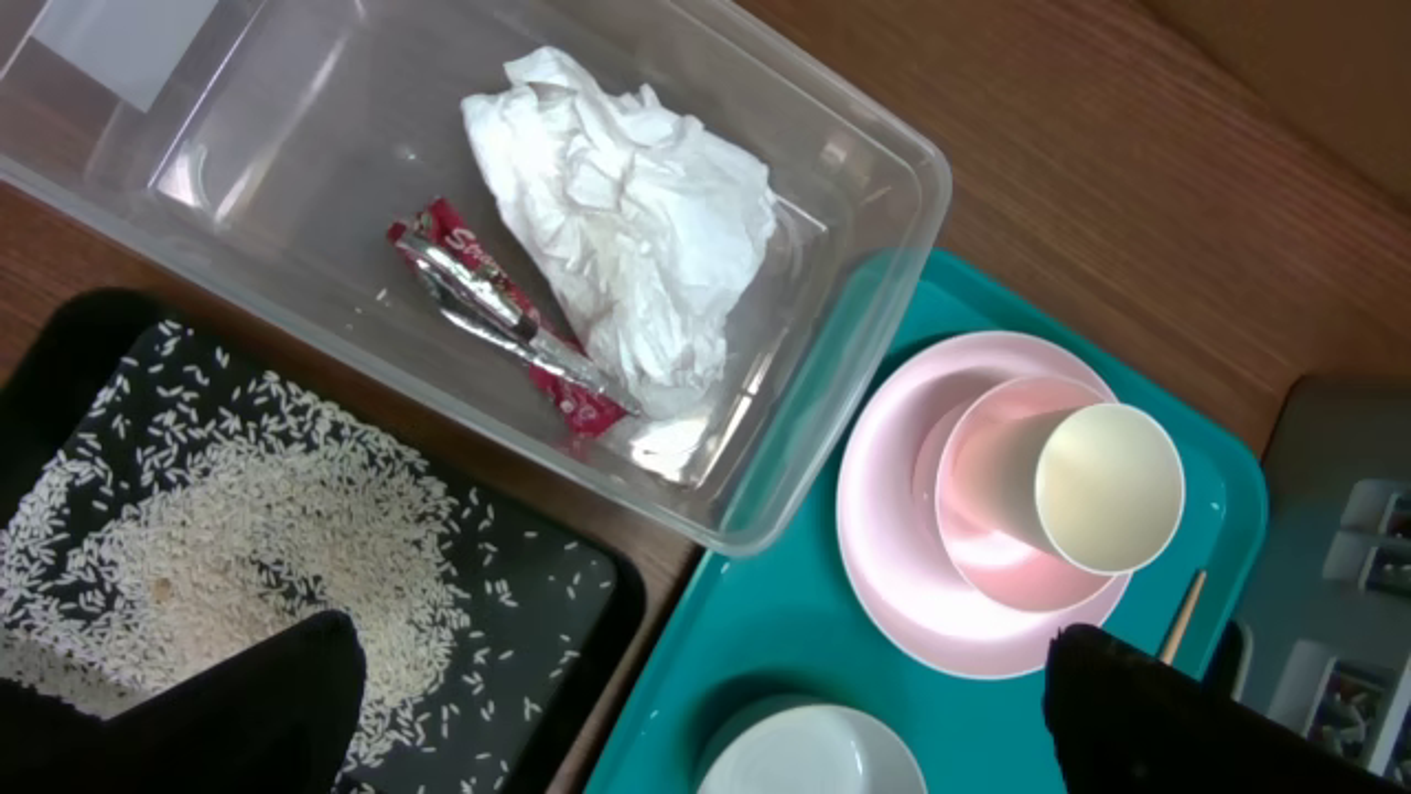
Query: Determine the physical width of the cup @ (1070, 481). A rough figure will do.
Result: The width across the cup @ (1070, 481) works out to 3 inches.
